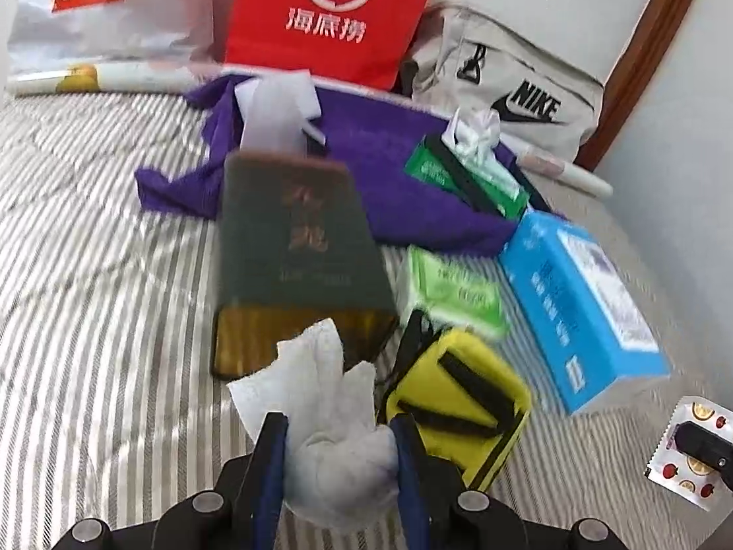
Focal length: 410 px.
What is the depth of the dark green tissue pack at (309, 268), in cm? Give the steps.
Actual span ≈ 7.6 cm
Endpoints: (217, 264), (386, 272)
Span in the image = √((386 - 217)² + (272 - 264)²) = 169 px
Depth = focal length · actual span / span in the image = 410 · 7.6 / 169 = 18.4 cm
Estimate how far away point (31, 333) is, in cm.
17.4
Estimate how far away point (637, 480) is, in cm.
23.6
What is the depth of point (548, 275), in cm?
27.3
